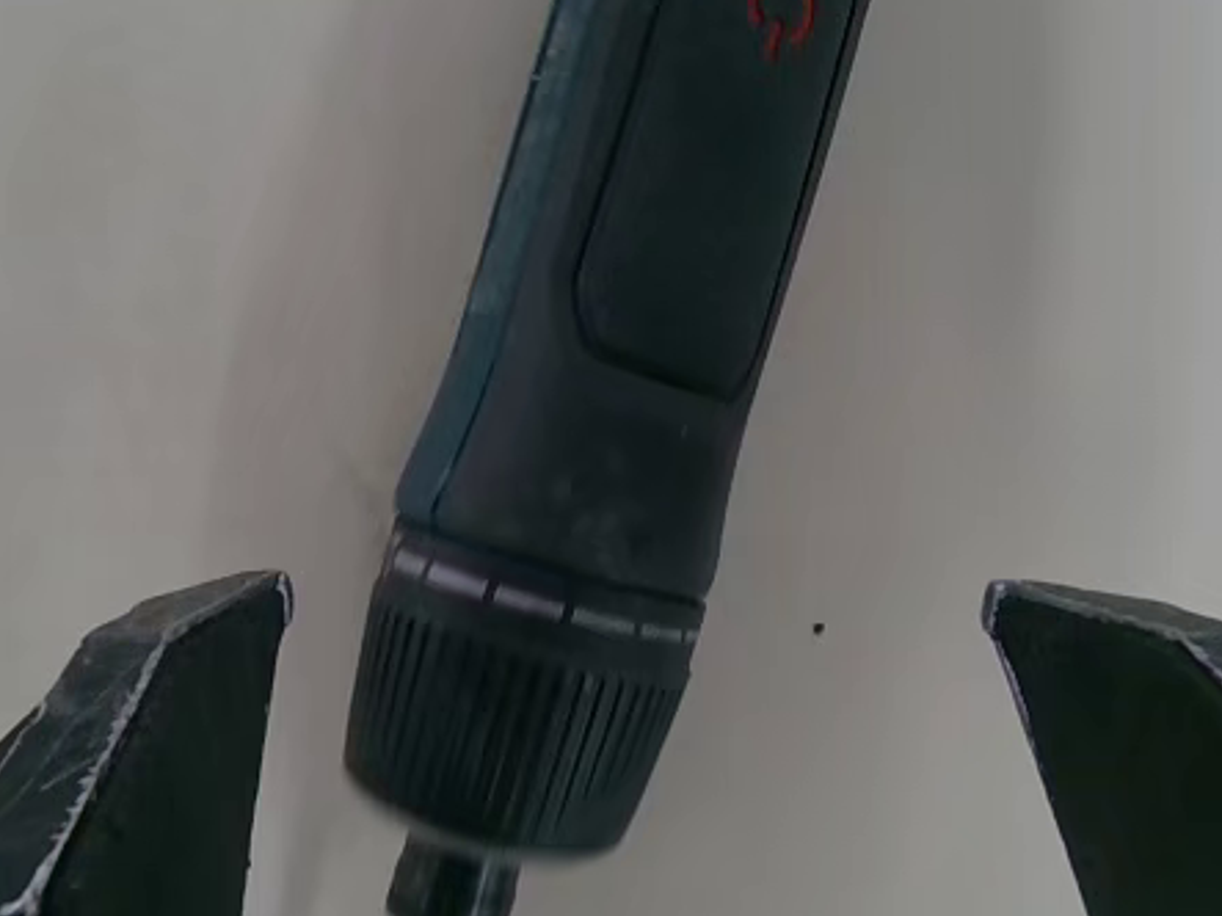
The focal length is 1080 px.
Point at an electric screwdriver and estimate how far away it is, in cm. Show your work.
Position in the image: (550, 561)
Opposite edges: (439, 385), (735, 464)
Apparent size = √((735 − 439)² + (464 − 385)²) = 306 px
True size ≈ 3.3 cm
Depth = focal length × true size / apparent size = 1080 × 3.3 / 306 = 11.6 cm
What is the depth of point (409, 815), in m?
0.12
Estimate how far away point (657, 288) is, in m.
0.11
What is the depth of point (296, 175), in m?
0.13
